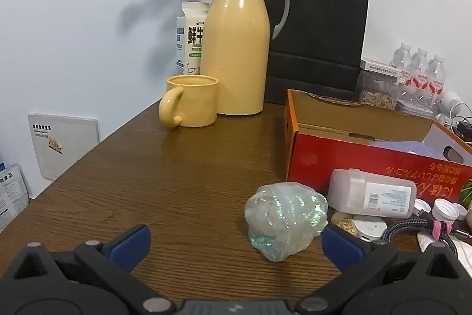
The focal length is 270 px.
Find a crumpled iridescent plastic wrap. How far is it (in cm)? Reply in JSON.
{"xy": [284, 218], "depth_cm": 19.2}
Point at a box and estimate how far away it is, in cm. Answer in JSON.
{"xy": [382, 167], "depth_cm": 28.3}
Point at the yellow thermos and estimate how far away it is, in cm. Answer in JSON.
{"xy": [238, 45], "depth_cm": 47.1}
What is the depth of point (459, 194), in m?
0.280
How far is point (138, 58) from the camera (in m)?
0.768
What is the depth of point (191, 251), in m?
0.218
